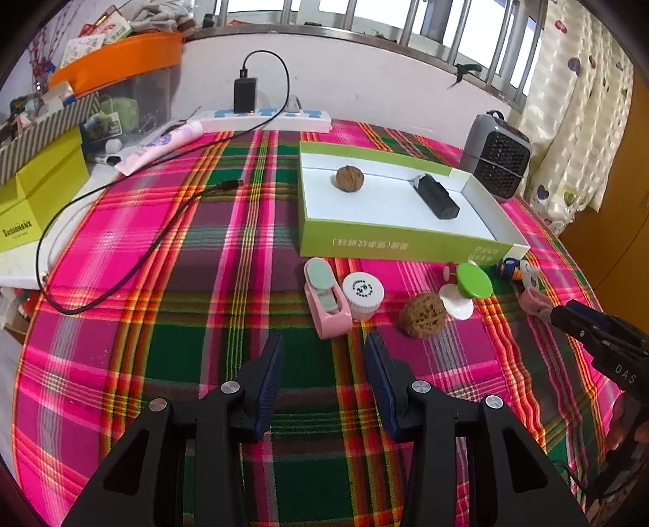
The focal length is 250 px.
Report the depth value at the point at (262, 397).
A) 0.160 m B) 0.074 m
B
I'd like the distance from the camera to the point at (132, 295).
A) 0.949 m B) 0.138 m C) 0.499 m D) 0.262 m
B
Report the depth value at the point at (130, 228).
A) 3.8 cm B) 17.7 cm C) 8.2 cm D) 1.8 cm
B
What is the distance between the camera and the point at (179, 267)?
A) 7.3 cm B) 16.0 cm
B
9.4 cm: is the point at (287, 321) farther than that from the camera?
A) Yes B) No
A
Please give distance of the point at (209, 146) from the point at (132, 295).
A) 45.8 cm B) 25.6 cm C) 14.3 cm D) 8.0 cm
B
